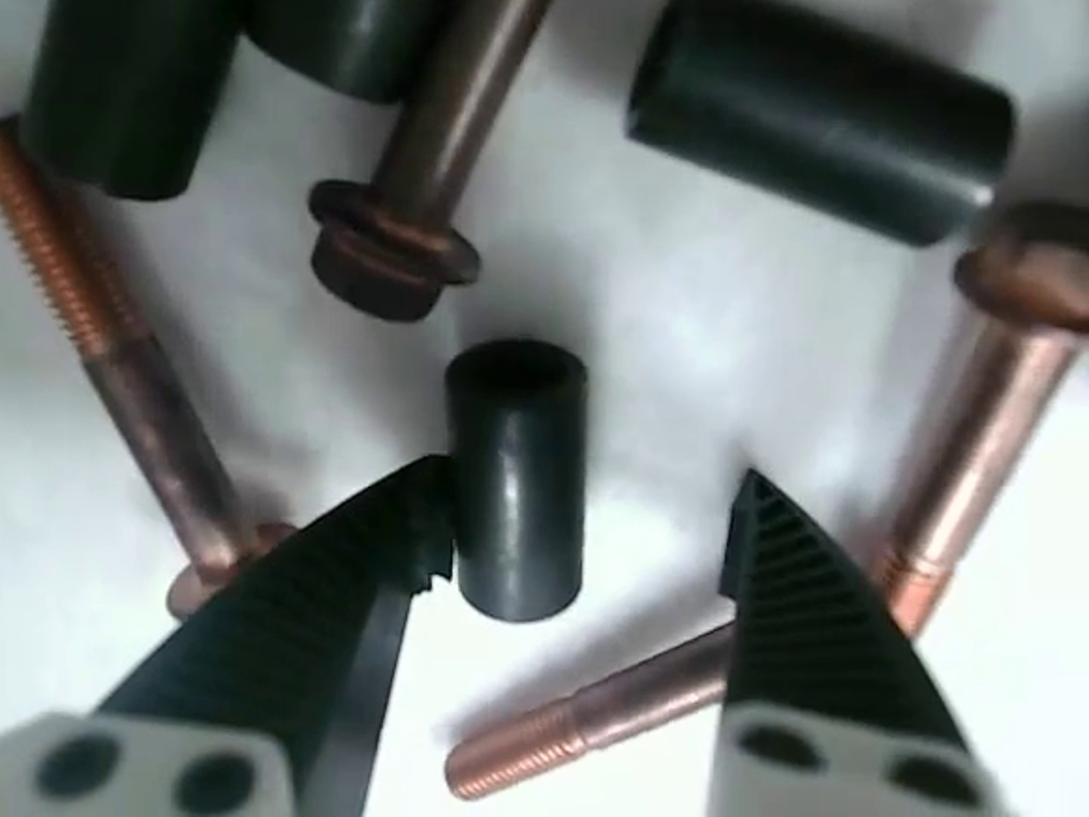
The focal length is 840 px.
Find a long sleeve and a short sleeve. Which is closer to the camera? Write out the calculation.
Long sleeve: pixel (819, 102), depth ≈ 9.2 cm
Short sleeve: pixel (519, 474), depth ≈ 11.9 cm
Depths: 9.2 < 11.9
Closer: long sleeve
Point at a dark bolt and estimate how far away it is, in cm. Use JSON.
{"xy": [430, 123], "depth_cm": 9.8}
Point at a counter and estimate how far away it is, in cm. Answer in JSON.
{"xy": [676, 348], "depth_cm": 12.4}
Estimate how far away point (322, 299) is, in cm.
12.5
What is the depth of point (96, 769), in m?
0.073
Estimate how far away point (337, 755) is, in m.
0.086
